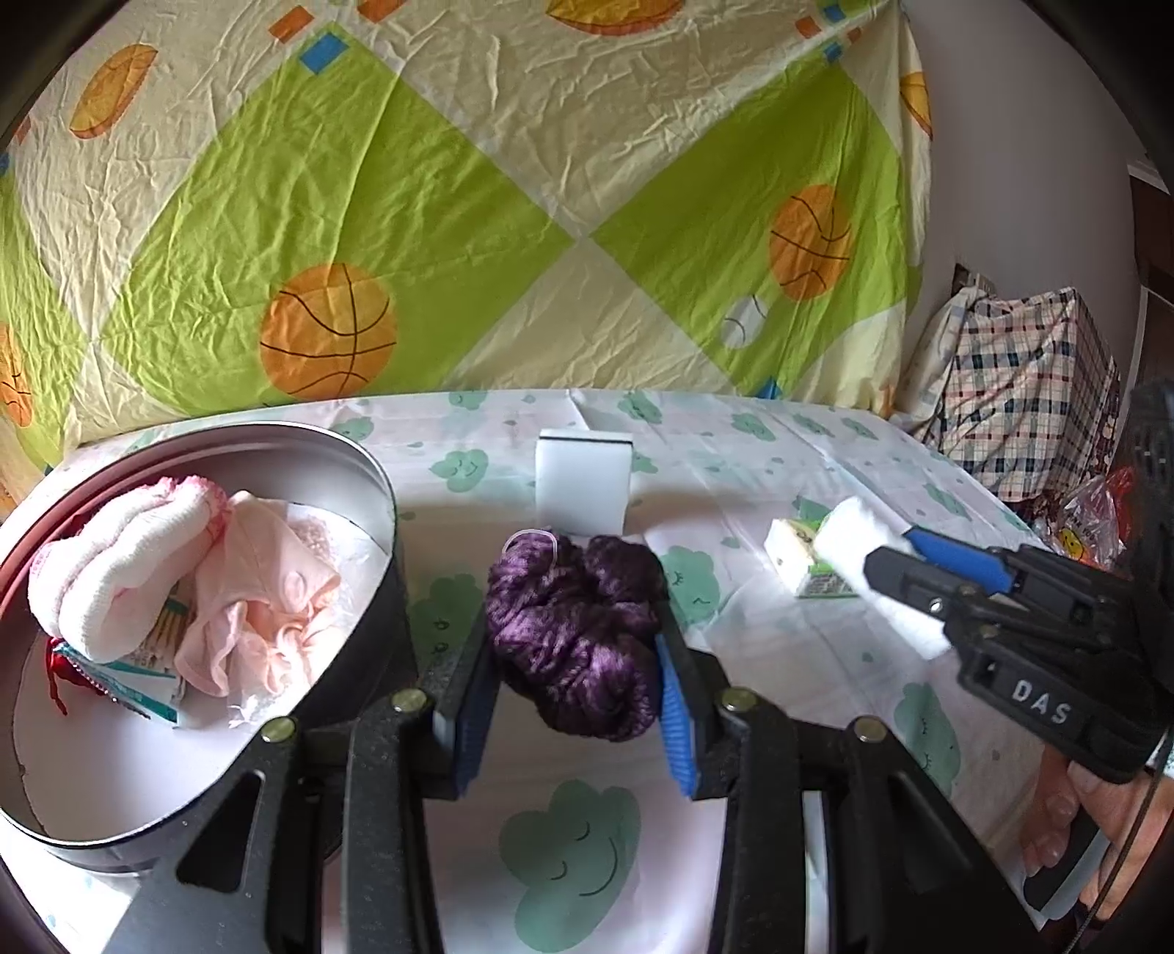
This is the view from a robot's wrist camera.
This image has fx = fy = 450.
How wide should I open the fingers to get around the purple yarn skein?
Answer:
Something like 1.5in.
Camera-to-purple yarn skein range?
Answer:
It's about 3.8in away.
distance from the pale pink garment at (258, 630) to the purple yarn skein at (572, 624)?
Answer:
Around 4.4in.
